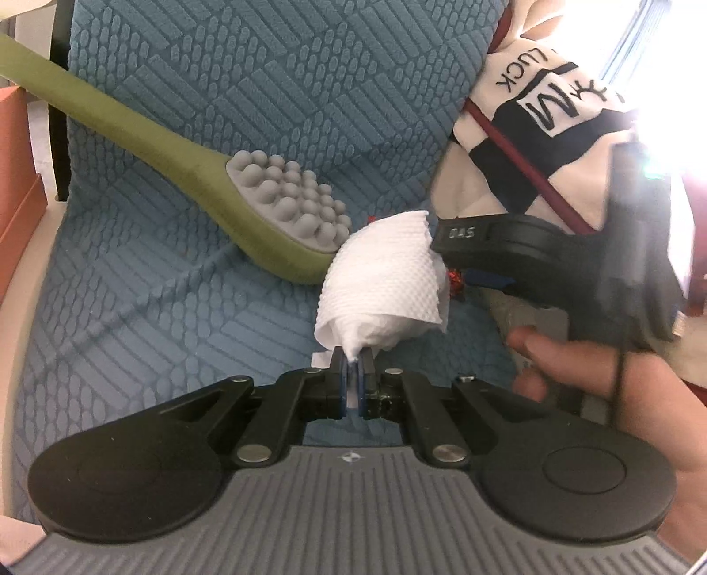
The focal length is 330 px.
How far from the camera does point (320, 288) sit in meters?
0.241

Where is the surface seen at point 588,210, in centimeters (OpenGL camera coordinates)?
(16.3, 4.8, -18.6)

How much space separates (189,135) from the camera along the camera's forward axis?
0.222 meters

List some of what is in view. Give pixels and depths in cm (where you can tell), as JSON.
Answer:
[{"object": "green massage brush", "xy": [248, 195], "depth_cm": 19.4}, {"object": "crumpled white paper towel", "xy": [383, 283], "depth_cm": 15.6}, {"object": "orange box", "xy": [18, 168]}, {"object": "blue textured cushion", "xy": [221, 111], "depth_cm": 22.3}, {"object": "printed plush cloth", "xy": [530, 111], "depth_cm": 22.4}, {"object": "foil", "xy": [455, 279]}]

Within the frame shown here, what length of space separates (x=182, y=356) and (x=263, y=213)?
0.324 feet

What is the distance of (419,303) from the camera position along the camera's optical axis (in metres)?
0.152

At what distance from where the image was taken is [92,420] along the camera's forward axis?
0.125 meters

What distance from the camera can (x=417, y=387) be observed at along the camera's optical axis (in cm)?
9.2

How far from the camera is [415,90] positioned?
0.854 feet

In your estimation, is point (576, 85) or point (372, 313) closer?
point (372, 313)

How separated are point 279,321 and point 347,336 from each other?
83 millimetres

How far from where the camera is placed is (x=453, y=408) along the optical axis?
8.9 centimetres

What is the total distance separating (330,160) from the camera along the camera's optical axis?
287 mm

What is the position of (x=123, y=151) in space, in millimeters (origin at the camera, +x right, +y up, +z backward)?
(-180, 100, -197)

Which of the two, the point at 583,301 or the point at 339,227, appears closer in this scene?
the point at 583,301

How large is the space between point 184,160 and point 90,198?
114 mm

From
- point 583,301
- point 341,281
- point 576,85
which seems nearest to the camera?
point 583,301

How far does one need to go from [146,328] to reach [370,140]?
239 millimetres
